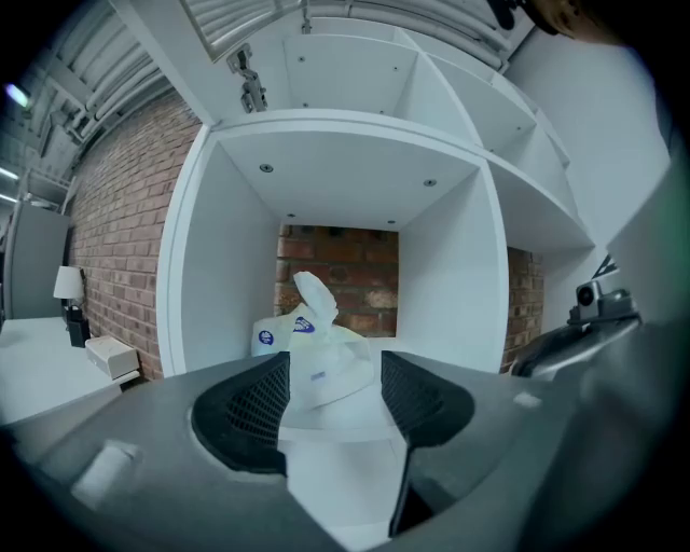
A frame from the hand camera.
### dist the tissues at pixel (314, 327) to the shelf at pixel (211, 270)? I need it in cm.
11.0

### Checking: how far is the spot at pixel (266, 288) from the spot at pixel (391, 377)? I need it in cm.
24.6

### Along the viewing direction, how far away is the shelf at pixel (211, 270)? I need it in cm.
12.7

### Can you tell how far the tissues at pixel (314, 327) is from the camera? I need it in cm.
14.6

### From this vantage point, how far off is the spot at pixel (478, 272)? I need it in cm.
13.4

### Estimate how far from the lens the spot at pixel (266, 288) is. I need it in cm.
26.6

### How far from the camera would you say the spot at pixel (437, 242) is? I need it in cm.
20.4

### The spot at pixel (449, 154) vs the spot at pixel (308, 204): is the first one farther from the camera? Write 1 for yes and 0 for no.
0

